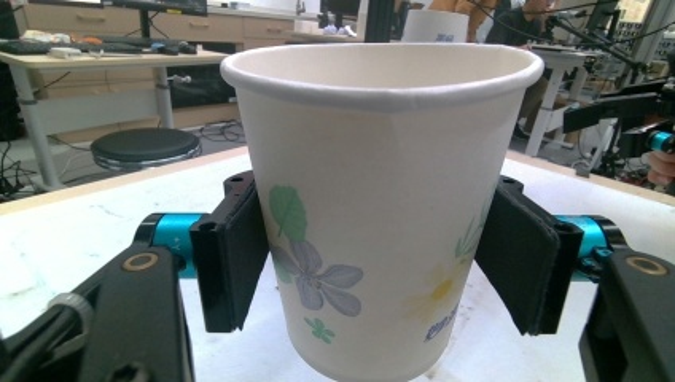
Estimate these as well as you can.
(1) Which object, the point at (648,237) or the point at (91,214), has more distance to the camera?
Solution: point at (648,237)
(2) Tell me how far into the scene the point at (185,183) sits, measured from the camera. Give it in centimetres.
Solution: 40
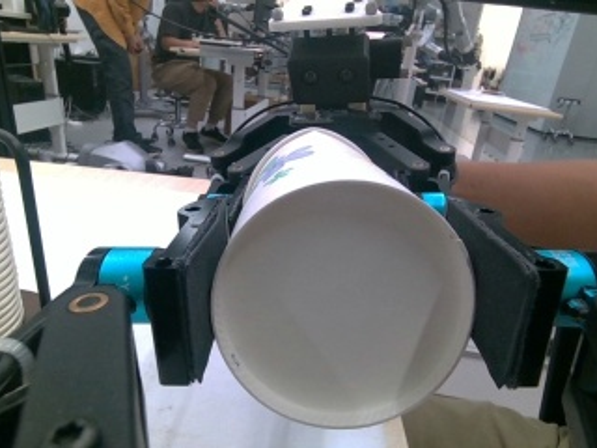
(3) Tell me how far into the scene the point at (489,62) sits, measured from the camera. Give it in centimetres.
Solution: 403
